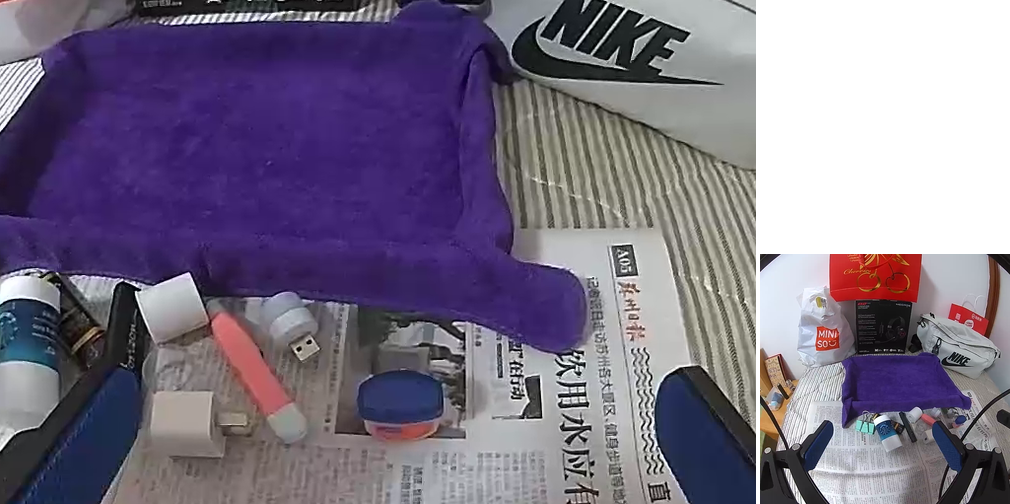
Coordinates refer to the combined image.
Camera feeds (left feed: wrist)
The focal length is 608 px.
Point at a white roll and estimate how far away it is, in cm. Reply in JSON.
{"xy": [175, 305], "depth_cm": 28.4}
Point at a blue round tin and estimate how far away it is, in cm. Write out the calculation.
Pixel: (401, 403)
Edges: (357, 407), (446, 404)
Size in pixels = sqrt((446 - 357)^2 + (407 - 404)^2) = 89 px
Physical size ≈ 3.7 cm
Distance from the camera = focal length * physical size / size in pixels = 608 * 3.7 / 89 = 25.3 cm
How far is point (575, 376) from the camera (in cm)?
27.8
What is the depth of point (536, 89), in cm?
43.7
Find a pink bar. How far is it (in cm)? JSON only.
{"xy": [255, 372], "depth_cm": 27.3}
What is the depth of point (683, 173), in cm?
37.6
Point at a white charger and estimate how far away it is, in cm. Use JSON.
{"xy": [191, 423], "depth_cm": 24.0}
